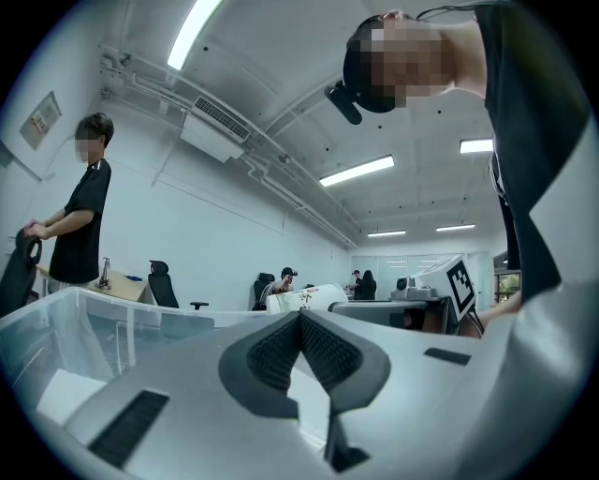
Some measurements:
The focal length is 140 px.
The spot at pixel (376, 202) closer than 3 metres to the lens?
No.
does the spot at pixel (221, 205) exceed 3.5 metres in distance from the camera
No.
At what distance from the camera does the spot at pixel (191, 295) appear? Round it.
1.8 metres.
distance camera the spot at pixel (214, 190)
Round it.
2.2 metres.
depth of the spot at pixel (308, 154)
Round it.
2.7 metres.
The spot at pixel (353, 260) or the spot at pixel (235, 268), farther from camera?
The spot at pixel (353, 260).
